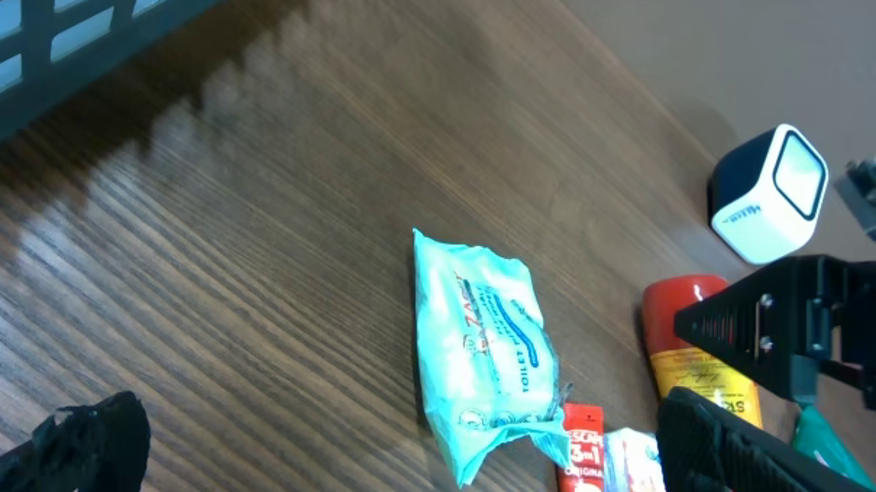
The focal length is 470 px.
Q: how far is the teal packet at (488, 359) off the gripper centerline, left or right? A rough figure will do.
A: 34 millimetres to the right
Q: How far does the arm still need to advance before the fingertips are even with the teal packet at (488, 359)? A rough figure will do.
A: 96 millimetres
